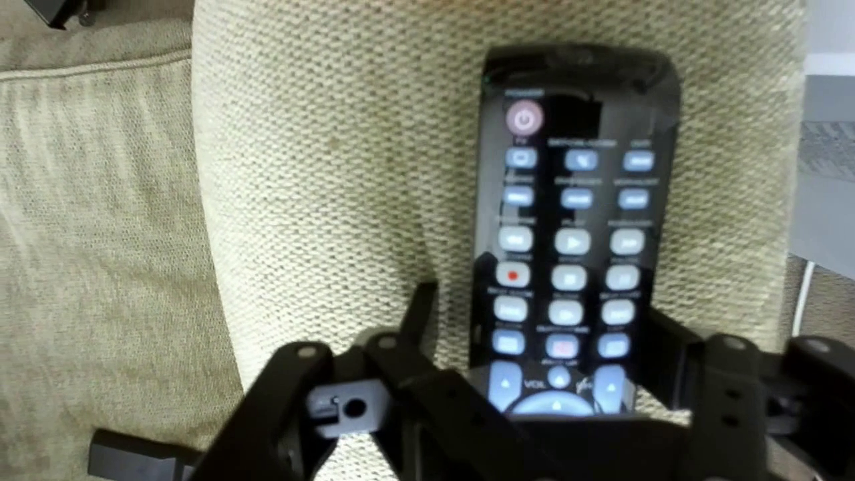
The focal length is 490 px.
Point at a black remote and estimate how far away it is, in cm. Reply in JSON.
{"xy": [580, 101], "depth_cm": 11.8}
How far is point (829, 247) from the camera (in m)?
0.47
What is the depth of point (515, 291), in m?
0.13
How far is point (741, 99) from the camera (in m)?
0.15
